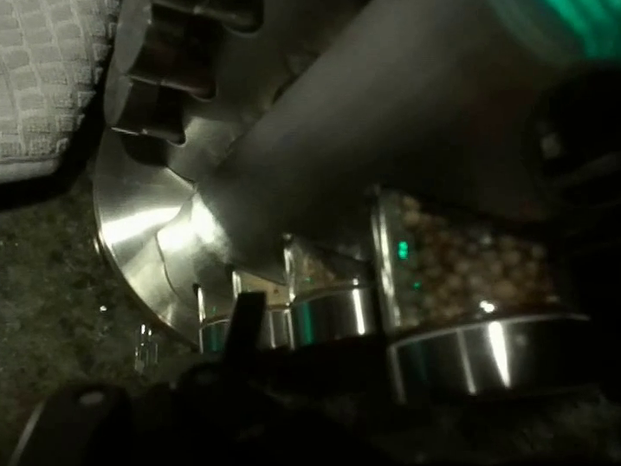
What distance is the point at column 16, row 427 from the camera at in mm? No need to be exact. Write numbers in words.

Three hundred twelve millimetres.

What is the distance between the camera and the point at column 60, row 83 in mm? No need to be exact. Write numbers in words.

Three hundred fifteen millimetres.

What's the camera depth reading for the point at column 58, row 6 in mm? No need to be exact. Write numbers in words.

Three hundred twenty-nine millimetres.

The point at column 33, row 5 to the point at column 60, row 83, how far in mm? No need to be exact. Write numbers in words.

Forty-eight millimetres.

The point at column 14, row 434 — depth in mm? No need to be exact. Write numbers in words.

Three hundred eleven millimetres.

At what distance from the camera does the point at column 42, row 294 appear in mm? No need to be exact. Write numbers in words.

Three hundred twenty-eight millimetres.

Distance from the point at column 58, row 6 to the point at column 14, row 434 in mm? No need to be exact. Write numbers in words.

Two hundred sixteen millimetres.

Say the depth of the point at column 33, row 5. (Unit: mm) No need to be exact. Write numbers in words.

Three hundred twenty-eight millimetres.

